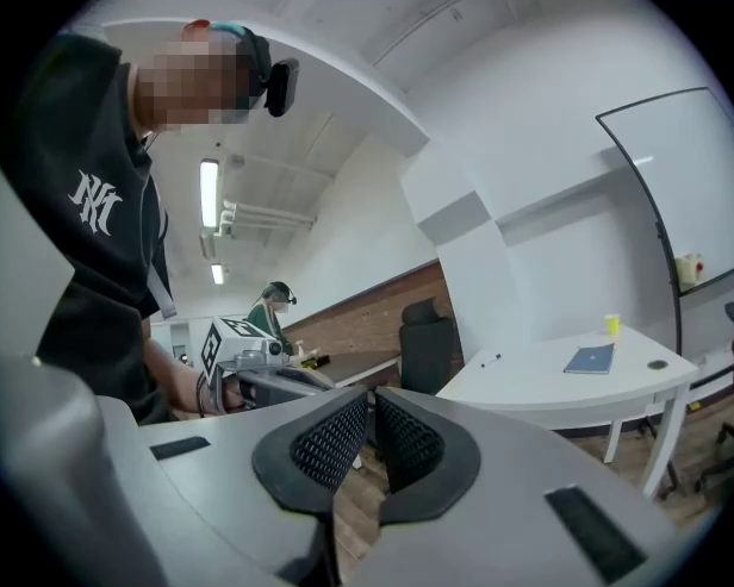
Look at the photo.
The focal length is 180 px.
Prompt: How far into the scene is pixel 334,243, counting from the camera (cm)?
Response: It's 169.8 cm away.

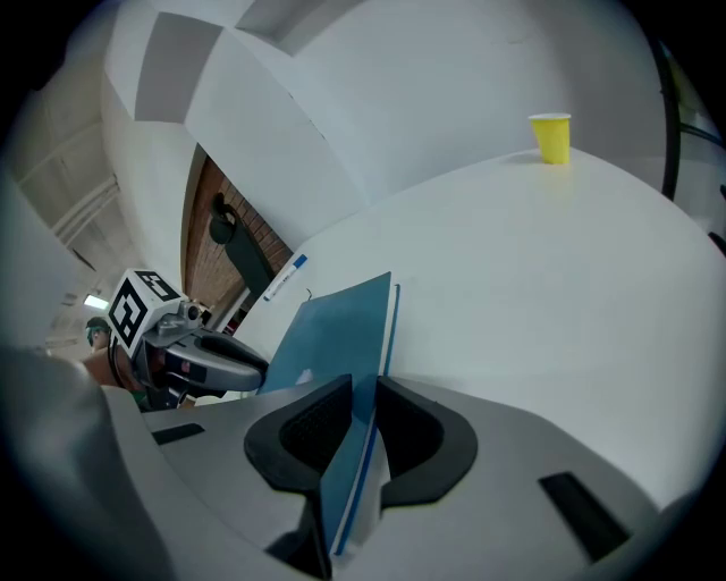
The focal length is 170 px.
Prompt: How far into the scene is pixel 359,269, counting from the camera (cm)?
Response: It's 22.6 cm away.

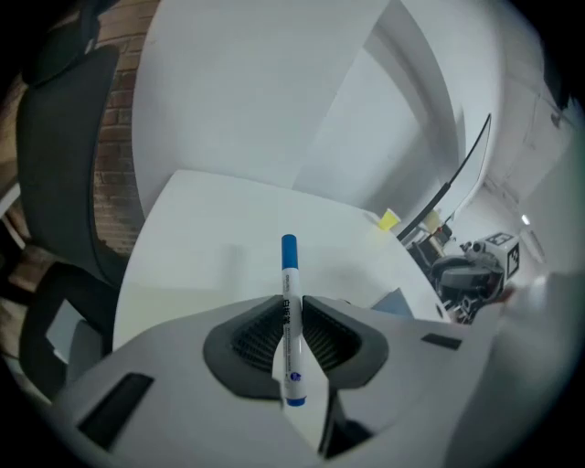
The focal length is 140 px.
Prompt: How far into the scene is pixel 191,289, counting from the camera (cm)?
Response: It's 11.5 cm away.

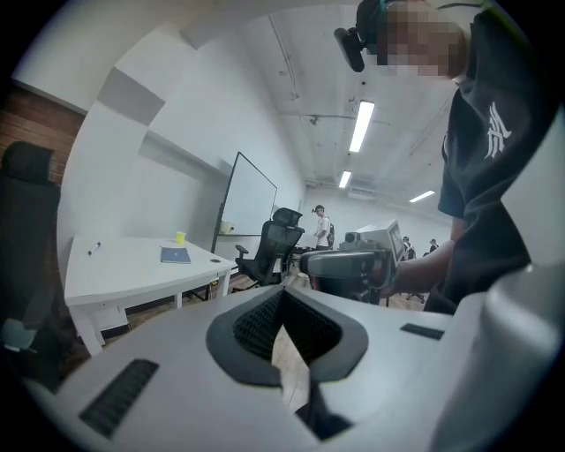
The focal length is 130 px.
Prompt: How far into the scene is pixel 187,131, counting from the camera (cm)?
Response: It's 70.4 cm away.

